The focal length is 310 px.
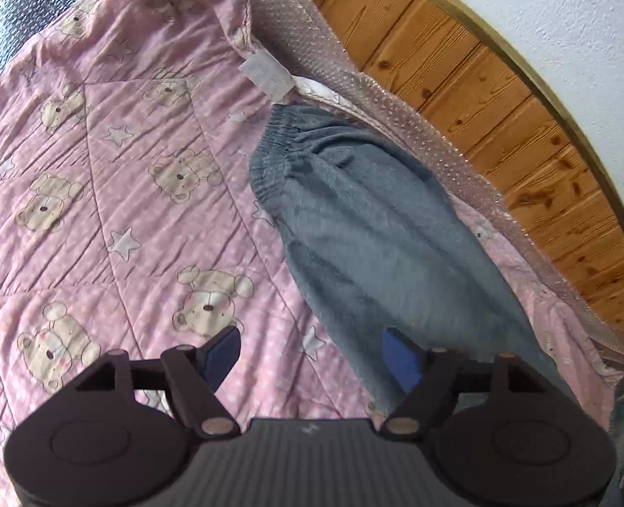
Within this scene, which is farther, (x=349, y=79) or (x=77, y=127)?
(x=349, y=79)

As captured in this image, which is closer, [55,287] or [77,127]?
[55,287]

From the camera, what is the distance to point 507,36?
0.885ft

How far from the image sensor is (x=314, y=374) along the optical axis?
0.218 meters

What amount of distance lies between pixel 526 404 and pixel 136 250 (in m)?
0.224

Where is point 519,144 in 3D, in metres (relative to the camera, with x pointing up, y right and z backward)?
(0.167, 0.311, -0.376)

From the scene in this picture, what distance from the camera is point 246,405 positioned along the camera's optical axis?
186 mm

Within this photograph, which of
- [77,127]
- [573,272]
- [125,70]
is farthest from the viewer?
[573,272]

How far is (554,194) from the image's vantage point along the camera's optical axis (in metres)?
0.407

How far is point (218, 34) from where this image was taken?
11.20 inches

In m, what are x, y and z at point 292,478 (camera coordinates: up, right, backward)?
(-0.039, -0.003, -0.044)

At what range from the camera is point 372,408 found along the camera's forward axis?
226 mm

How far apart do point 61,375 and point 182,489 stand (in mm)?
166

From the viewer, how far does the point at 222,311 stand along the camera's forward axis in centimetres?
20.4

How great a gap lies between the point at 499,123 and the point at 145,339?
48.8 centimetres

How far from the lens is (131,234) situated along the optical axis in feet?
0.640

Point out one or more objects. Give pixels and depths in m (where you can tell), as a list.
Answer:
- white label (268,73): 0.318 m
- grey pants (376,237)
- wooden panel (497,116): 0.360 m
- quilt (100,212): 0.190 m

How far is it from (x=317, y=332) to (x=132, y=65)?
32.6 centimetres
